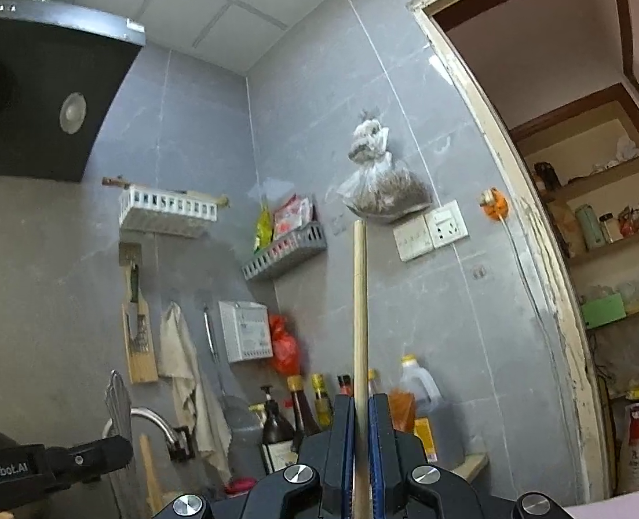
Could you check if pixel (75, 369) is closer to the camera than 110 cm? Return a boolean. true
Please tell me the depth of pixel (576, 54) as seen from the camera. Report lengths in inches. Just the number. 55.6
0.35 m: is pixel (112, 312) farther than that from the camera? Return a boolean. true
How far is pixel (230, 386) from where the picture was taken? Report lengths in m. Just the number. 0.863
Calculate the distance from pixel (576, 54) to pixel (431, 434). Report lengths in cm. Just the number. 216.5
